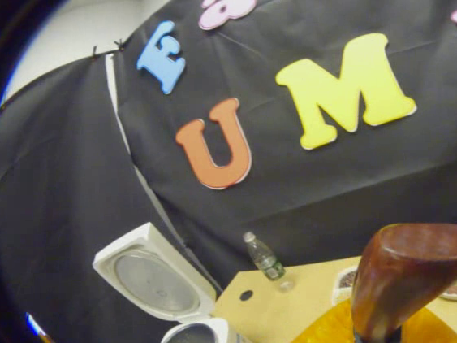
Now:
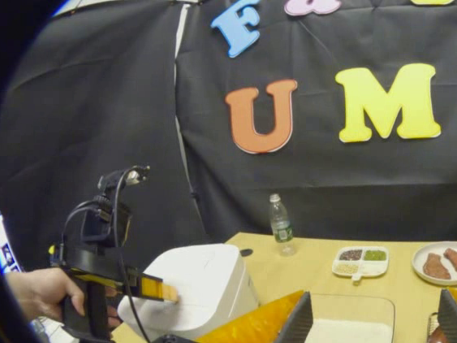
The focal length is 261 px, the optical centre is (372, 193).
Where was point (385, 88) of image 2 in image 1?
[335, 74]
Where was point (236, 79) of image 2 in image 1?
[179, 114]
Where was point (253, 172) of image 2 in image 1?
[230, 208]
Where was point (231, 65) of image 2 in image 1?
[170, 102]
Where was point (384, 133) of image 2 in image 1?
[350, 126]
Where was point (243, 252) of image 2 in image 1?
[244, 296]
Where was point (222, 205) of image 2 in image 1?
[215, 248]
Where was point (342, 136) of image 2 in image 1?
[304, 144]
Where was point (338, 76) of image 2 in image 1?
[279, 77]
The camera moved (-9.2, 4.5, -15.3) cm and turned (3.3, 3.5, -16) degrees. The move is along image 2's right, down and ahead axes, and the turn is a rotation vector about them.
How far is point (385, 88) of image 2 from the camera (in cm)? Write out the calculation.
In image 1: (335, 74)
Lens distortion: too large to triangulate
Estimated depth ≈ 86.2 cm
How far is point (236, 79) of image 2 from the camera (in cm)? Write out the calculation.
In image 1: (179, 114)
Lens distortion: too large to triangulate
Estimated depth ≈ 86.2 cm
